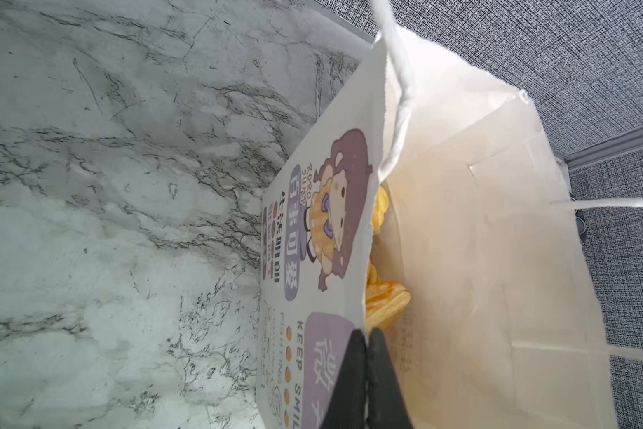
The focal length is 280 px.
Question: Please say if the white paper bag @ (497, 340) is on the left or right of the tool.
Answer: right

Question: how far away is the white paper bag @ (497, 340) from the camera in this shot
[inches]
Answer: 6.4 inches

